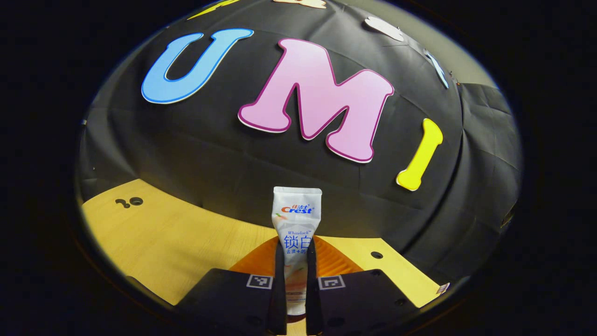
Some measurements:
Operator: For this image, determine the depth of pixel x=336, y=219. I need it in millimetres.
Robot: approximately 454 millimetres
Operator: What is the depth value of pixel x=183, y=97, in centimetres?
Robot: approximately 24.2 centimetres
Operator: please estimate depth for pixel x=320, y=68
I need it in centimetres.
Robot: approximately 27.5 centimetres
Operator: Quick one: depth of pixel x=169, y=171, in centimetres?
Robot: approximately 33.1 centimetres
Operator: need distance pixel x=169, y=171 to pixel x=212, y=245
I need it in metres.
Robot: approximately 0.281 metres
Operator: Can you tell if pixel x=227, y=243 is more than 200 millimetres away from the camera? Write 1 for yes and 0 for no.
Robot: 1
